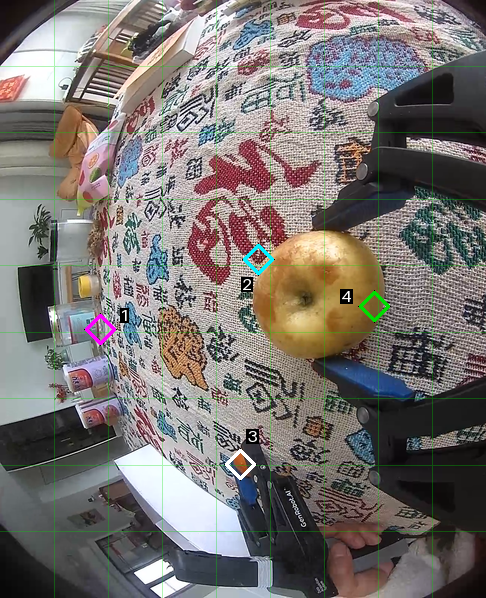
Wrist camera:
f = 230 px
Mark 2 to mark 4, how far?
Roughly 9.5 cm.
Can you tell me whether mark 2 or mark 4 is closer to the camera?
Mark 4 is nearer.
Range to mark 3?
17.9 cm, roughly.
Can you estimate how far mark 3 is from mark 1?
The distance is about 39.3 cm.
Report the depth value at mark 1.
Close to 39.9 cm.
